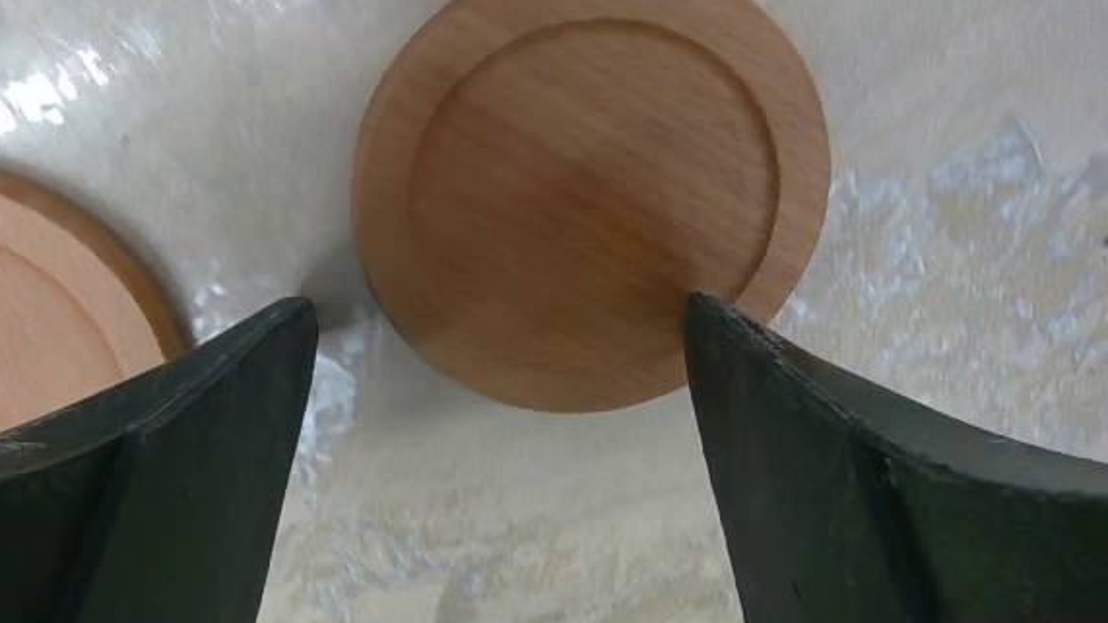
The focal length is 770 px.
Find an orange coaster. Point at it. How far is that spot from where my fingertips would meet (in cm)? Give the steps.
Where the fingertips would meet: pixel (495, 313), depth ≈ 14.9 cm
Orange coaster: pixel (592, 146), depth ≈ 13.9 cm
Ahead = object depth − fingertip depth = 13.9 − 14.9 = -1.0 cm
Right of the fingertips ≈ 1.8 cm
Down from the fingertips ≈ -3.2 cm
Total distance = √(ahead² + right² + down²) = √((-1.0)² + 1.8² + (-3.2)²) = 3.8 cm
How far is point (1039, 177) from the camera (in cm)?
15.6
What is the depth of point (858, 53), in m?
0.143
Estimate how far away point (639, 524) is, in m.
0.179
